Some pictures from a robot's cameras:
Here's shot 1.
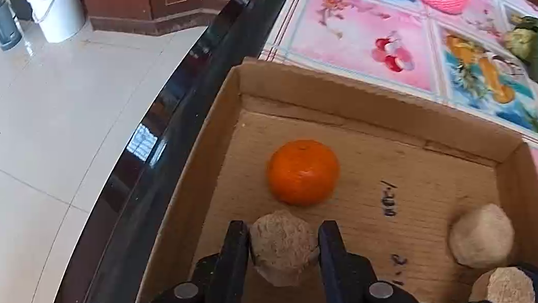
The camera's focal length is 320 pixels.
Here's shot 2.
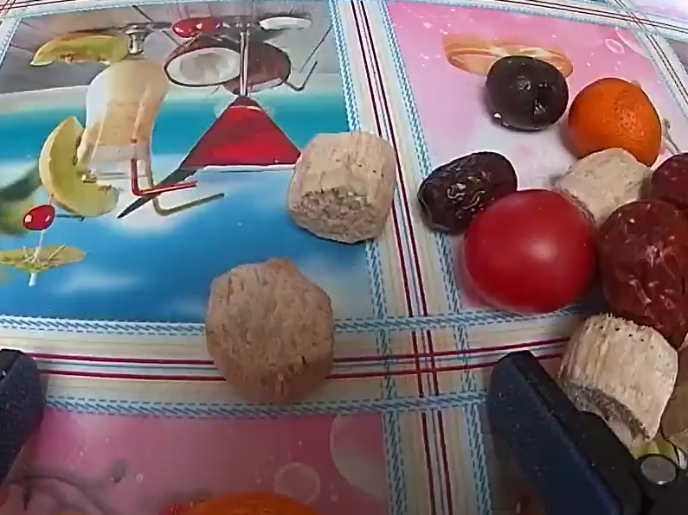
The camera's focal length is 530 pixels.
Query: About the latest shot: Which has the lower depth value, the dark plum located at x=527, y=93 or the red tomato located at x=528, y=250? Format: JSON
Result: {"estimate": "red tomato"}
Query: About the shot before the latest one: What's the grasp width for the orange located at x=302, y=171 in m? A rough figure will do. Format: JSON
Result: {"estimate_m": 0.04}
